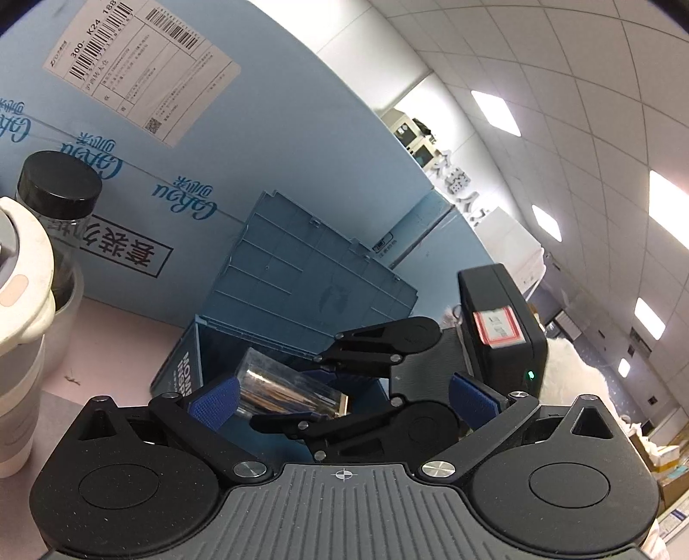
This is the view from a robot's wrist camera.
Pixel (200, 163) or pixel (156, 368): which one is nearer the camera? pixel (200, 163)
Tell me how far into the scene pixel (248, 384) sits, measured from the camera. ~8.3 inches
Determine the additional camera distance of pixel (380, 39) over pixel (194, 301). ~100.7 inches
What depth would a depth sensor at the camera report for pixel (127, 367)? ~8.7 inches
Is it more than 5 inches from the camera to pixel (139, 391)? yes
